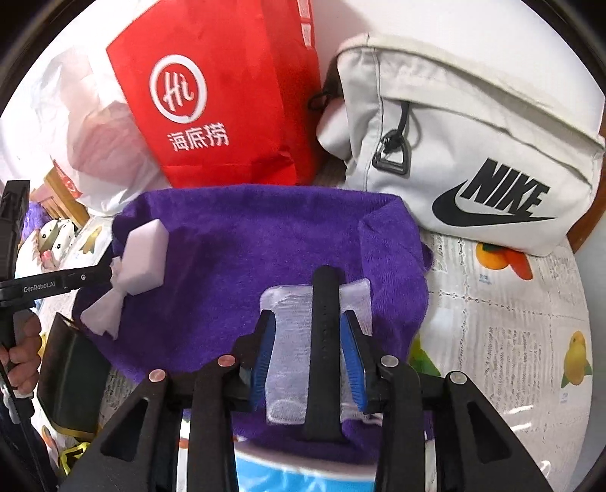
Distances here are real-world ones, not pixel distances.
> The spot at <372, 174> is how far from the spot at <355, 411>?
Approximately 18.6 centimetres
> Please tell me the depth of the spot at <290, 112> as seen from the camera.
Approximately 18.8 centimetres
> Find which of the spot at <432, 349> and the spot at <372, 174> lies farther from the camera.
The spot at <372, 174>
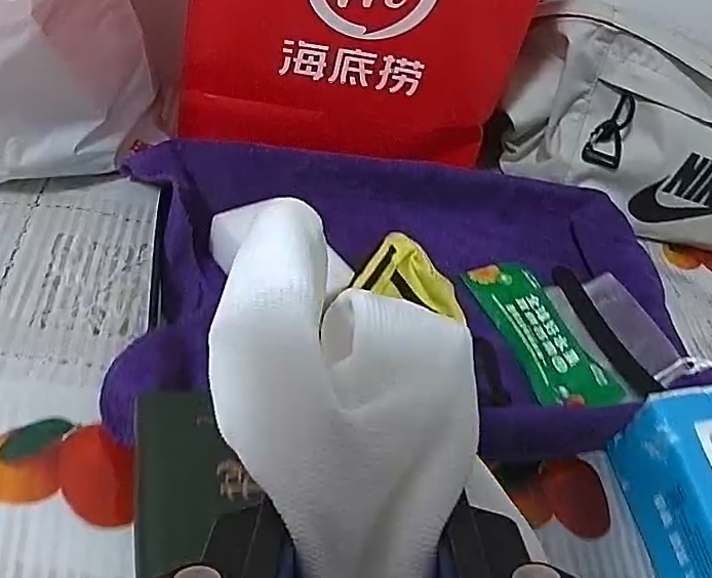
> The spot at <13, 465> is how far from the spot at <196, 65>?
Approximately 27.9 centimetres
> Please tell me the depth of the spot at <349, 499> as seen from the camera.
Approximately 9.7 centimetres
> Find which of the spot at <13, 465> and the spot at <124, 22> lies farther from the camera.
The spot at <124, 22>
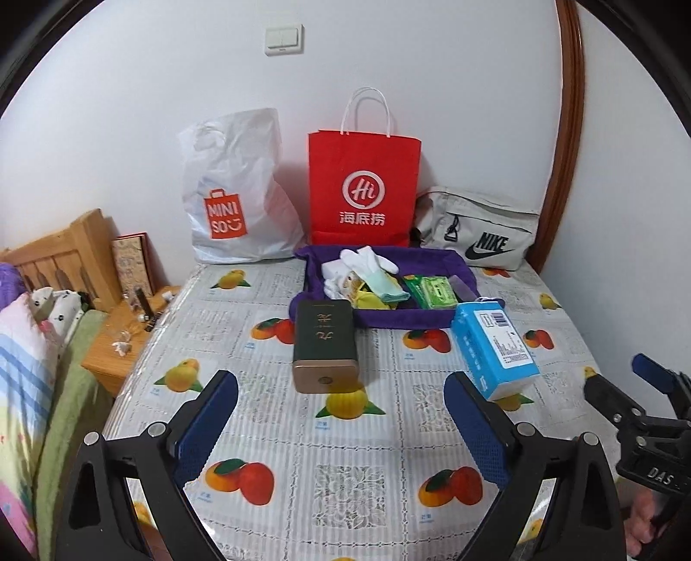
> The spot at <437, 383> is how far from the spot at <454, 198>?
Approximately 41.3 centimetres
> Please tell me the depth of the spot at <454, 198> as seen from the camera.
Approximately 53.6 centimetres
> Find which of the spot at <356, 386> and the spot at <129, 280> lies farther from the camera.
The spot at <129, 280>
